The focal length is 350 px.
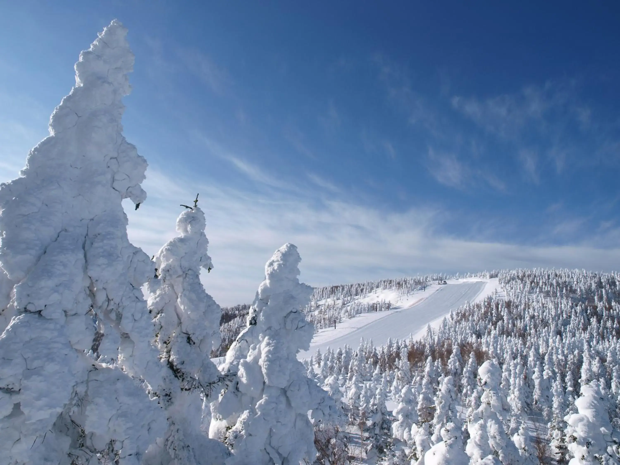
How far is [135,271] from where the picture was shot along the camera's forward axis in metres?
9.20

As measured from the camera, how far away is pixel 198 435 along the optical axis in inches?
482

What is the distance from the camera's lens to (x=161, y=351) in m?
12.2

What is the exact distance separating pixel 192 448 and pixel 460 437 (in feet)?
45.7

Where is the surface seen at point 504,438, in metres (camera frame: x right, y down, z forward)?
(14.46, 15.29, 26.00)

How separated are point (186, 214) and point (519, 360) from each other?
8261 centimetres

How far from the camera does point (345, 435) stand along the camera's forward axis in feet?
95.6

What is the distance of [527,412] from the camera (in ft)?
227

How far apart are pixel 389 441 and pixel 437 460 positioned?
50.5ft

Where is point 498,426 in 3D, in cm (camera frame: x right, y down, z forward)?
(1358, 1393, 2514)

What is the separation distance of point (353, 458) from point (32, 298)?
25.4m

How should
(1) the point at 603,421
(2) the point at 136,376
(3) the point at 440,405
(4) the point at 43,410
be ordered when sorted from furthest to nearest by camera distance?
(3) the point at 440,405 → (1) the point at 603,421 → (2) the point at 136,376 → (4) the point at 43,410

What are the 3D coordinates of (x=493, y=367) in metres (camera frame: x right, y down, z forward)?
(13.07, 9.65, 24.91)

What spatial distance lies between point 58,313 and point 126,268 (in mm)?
1927

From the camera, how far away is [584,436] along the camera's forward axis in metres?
18.0

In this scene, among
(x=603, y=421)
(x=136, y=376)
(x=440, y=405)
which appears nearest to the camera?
(x=136, y=376)

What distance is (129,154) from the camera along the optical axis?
9.69 metres

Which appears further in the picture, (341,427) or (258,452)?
(341,427)

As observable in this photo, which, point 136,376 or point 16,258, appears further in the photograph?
point 136,376

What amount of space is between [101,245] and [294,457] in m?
9.48

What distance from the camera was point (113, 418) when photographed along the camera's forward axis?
7797mm

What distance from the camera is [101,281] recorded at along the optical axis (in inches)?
328

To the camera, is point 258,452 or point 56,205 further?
point 258,452
